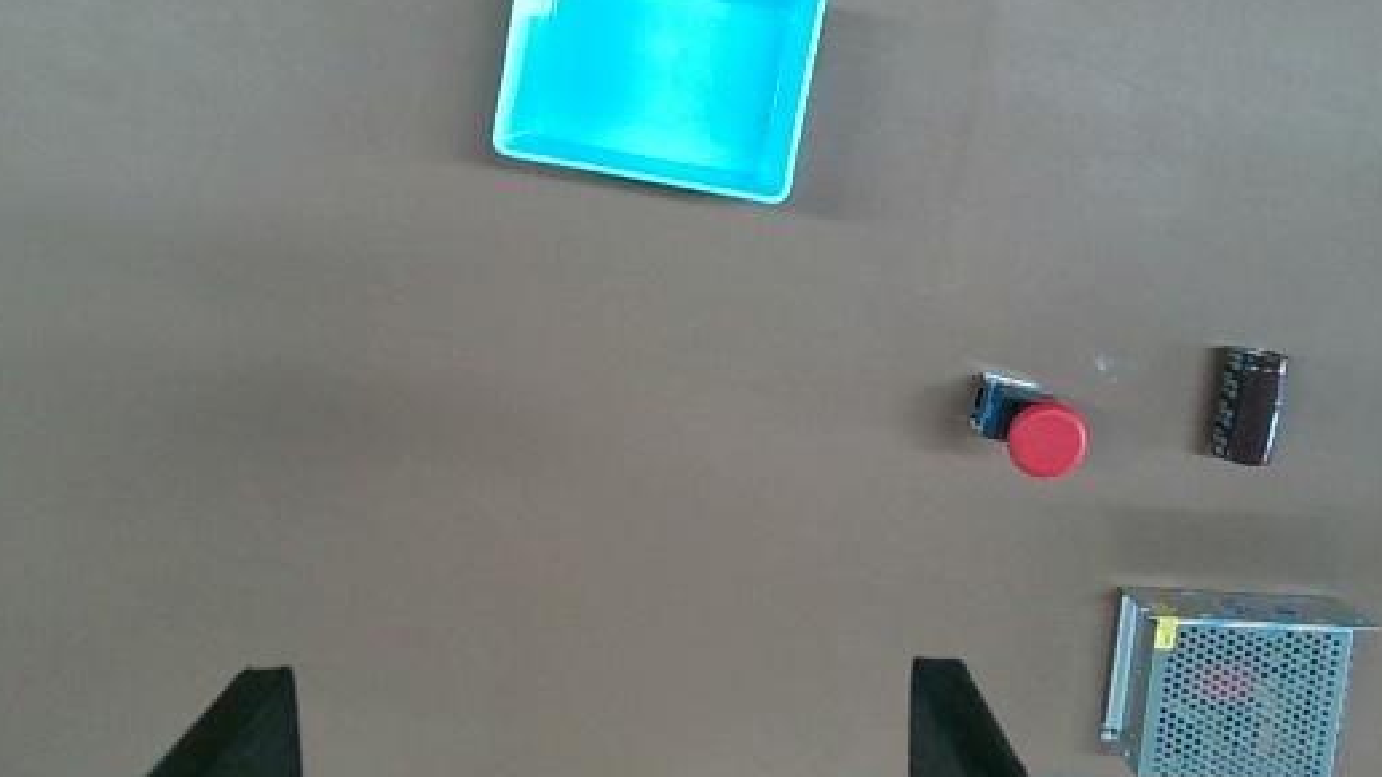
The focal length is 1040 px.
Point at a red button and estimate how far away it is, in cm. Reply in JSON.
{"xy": [1051, 438], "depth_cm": 50.9}
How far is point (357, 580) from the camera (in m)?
0.60
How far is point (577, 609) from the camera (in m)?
0.60
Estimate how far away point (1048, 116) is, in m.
0.56
